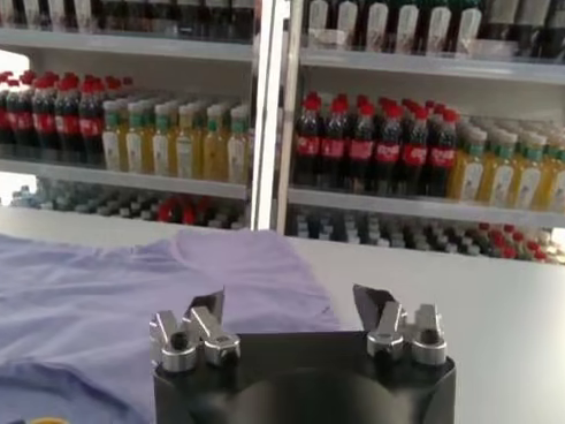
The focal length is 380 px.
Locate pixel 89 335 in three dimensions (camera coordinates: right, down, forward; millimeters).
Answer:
(-162, 104, 316)

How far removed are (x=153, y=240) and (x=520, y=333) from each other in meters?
0.432

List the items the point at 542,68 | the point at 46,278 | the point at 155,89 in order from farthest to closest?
the point at 155,89 > the point at 542,68 > the point at 46,278

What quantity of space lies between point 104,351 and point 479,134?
3.180 feet

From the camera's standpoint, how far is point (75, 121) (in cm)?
107.3

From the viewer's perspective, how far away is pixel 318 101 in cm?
103.5

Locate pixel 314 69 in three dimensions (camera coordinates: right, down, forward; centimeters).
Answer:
(10.5, -46.5, 125.4)

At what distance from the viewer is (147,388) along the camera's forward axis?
264mm

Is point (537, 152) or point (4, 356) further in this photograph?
point (537, 152)

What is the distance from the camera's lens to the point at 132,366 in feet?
0.915

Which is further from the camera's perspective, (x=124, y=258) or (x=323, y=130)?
(x=323, y=130)

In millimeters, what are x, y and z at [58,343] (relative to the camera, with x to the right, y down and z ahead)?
(-181, 106, 304)

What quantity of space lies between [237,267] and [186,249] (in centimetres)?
7.9

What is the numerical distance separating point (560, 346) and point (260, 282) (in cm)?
29.6

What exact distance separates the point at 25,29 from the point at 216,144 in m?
0.582

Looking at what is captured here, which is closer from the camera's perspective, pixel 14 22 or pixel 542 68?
pixel 542 68

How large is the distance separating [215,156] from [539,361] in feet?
2.890

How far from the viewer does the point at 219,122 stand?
103.7 cm

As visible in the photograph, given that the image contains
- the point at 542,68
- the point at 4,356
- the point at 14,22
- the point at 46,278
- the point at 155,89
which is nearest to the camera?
the point at 4,356

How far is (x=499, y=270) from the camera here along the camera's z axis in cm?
49.1

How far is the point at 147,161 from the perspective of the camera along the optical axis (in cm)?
108.4

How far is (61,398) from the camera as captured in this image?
0.256m

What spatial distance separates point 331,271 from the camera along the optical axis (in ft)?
1.505
